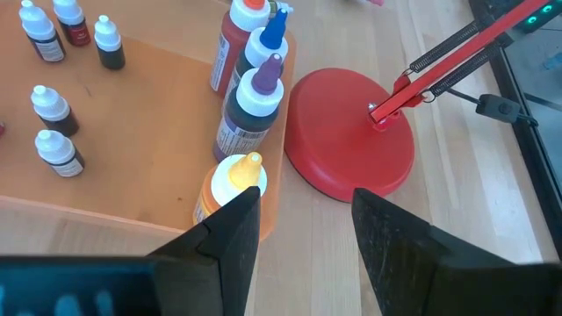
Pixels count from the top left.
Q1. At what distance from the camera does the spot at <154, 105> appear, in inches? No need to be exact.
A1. ~10 in

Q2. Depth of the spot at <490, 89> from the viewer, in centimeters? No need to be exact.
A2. ~46 cm

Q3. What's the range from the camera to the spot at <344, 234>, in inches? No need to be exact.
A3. ~10 in

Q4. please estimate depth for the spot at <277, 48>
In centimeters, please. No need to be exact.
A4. ~19 cm

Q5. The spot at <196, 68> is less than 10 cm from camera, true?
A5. no

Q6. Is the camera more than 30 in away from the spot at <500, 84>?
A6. no

